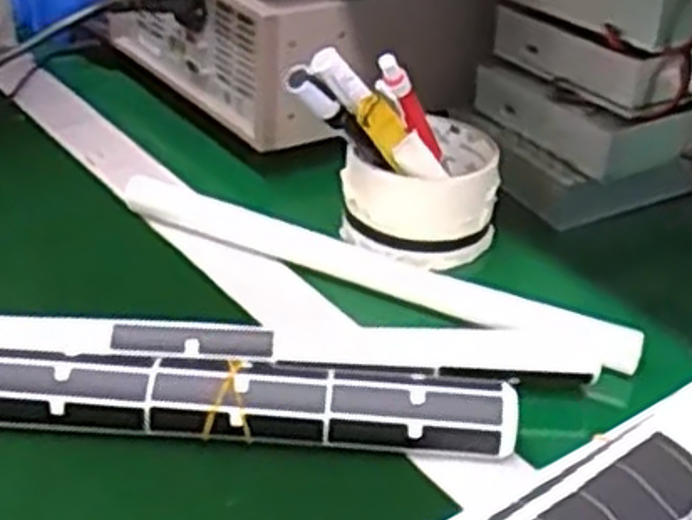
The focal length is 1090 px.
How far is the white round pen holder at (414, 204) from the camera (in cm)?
62.4
